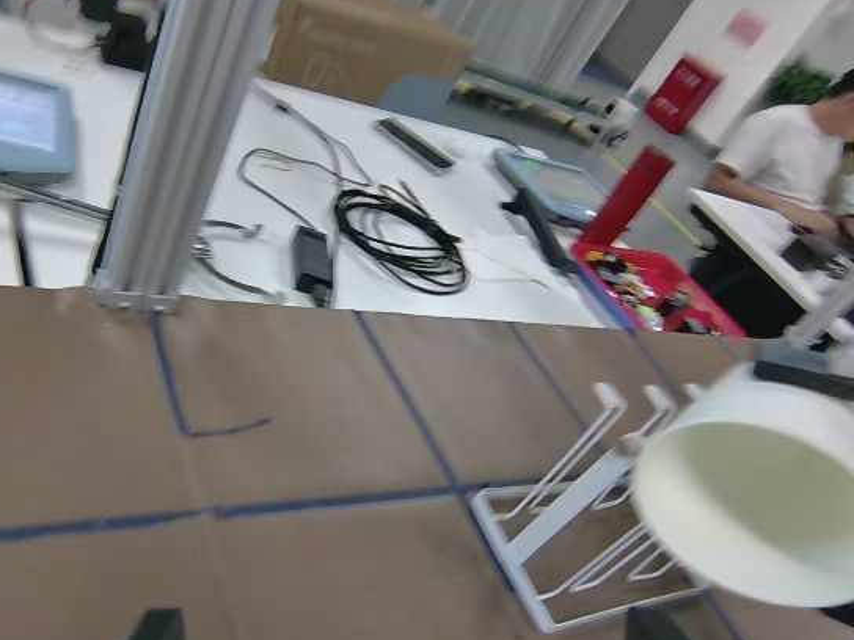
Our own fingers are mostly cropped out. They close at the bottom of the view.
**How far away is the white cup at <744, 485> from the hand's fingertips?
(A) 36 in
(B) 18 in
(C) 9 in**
C

